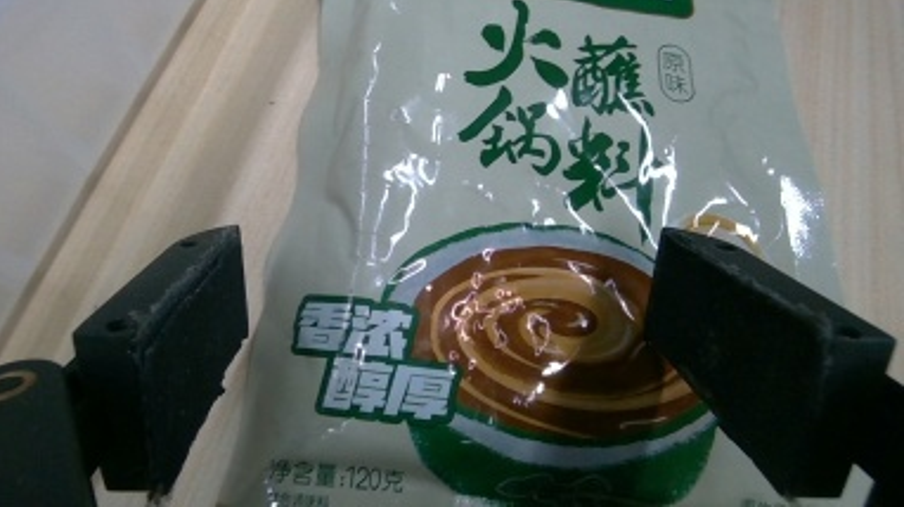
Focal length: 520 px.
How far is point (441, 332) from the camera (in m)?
0.098
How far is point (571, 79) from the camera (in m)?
0.124
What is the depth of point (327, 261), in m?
0.104
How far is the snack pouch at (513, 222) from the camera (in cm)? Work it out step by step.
Physical span ≈ 12.5 cm
Edge pixels: (287, 222), (822, 222)
Apparent span = 822 - 287 = 535 px
Distance = focal length · physical span / apparent span = 520 · 12.5 / 535 = 12.1 cm
